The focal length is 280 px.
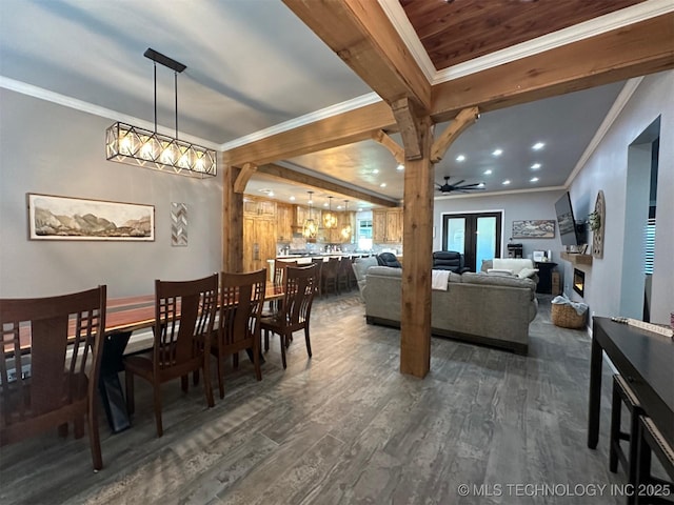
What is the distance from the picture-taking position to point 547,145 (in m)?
4.18

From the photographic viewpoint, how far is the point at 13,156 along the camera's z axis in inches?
103

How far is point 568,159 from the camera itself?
487 cm

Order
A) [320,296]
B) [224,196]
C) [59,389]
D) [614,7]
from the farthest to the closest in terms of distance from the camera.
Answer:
[320,296] > [224,196] > [614,7] > [59,389]

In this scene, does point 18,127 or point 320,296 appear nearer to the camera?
point 18,127

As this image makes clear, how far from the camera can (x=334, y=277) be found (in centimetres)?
682

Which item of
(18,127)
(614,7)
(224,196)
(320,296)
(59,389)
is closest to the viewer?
(59,389)

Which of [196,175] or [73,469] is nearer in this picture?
[73,469]

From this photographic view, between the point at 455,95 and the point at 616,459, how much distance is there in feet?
8.82

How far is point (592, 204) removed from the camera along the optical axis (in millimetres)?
4164

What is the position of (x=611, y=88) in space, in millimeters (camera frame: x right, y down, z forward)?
(2636, -1574, 2689)

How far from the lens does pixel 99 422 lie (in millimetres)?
2002

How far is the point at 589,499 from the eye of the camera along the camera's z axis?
141 cm

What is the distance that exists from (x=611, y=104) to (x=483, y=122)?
1.23 m

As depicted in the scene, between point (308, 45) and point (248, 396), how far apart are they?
9.19ft

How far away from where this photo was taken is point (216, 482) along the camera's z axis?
1494 mm

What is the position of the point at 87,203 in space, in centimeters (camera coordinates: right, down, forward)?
(-273, -54, 307)

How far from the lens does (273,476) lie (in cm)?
154

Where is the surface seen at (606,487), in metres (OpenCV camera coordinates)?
(1.41, 1.24, 1.47)

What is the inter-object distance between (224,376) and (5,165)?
2.81m

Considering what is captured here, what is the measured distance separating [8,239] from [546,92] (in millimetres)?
4777

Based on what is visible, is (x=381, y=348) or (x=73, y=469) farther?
(x=381, y=348)

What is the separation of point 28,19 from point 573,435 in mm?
4574
